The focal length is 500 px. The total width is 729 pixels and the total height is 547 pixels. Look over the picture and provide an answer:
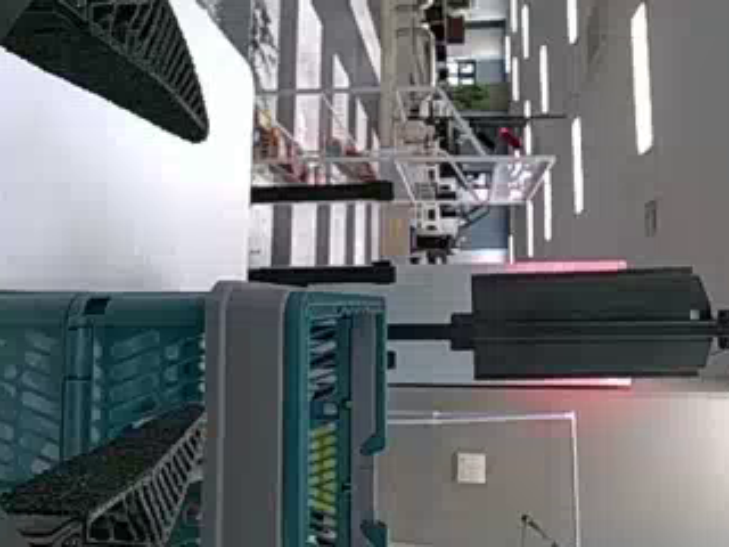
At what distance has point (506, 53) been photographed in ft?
19.054

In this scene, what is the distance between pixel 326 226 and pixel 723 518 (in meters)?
3.250

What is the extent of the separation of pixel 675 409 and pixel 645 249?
7.228 ft

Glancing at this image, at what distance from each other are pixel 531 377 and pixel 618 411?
78.3 centimetres

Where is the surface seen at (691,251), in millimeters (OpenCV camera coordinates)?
(2196, -145, 3115)

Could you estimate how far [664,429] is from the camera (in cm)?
199.2

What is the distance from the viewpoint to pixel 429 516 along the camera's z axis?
2.174m

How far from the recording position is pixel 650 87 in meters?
3.863

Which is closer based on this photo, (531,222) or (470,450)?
(470,450)

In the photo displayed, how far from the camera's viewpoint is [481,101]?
573.8 centimetres

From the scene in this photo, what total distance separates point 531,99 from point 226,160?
5866mm

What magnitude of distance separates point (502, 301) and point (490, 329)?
0.107m

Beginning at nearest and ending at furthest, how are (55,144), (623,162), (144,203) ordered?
(55,144) < (144,203) < (623,162)

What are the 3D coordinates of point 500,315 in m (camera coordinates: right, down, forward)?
(0.412, 0.128, 1.467)

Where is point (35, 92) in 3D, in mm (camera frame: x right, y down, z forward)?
(-272, -151, 432)

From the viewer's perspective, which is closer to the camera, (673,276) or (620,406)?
(673,276)

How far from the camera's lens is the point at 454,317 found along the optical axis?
4.914 ft

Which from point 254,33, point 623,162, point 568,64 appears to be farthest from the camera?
point 568,64

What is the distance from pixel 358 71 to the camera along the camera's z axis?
5368 mm

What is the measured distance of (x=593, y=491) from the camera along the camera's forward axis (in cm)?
203.6

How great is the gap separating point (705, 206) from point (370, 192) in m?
2.473

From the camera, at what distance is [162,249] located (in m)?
0.596

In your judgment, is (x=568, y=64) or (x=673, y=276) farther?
(x=568, y=64)
